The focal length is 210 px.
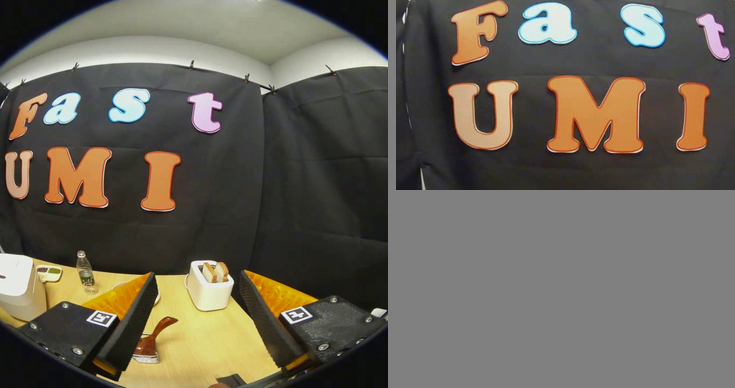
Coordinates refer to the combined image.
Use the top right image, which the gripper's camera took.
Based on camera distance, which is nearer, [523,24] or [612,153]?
[612,153]

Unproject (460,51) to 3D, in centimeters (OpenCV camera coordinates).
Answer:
(-45.5, -23.7, 83.5)

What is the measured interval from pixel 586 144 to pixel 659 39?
0.571 meters

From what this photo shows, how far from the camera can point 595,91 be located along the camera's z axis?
0.771m

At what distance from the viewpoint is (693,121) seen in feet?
2.387

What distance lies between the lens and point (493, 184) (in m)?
0.758

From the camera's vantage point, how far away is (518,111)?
2.559 feet

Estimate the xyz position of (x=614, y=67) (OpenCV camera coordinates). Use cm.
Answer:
(18.7, -12.0, 78.0)

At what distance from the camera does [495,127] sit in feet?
2.565

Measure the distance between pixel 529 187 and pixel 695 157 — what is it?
70.2 cm

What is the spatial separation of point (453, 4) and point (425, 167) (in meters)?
0.945

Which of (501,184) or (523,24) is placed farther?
(523,24)

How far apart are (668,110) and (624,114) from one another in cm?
18.3

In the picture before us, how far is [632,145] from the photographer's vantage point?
733 mm

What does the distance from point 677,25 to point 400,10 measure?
139.3 cm

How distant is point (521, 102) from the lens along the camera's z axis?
78.4cm

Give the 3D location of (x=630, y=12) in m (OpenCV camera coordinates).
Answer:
(0.287, -0.409, 0.812)

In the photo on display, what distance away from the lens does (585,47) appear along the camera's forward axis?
2.622ft

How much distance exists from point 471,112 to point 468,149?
0.596ft

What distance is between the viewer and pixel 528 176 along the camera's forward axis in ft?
2.457
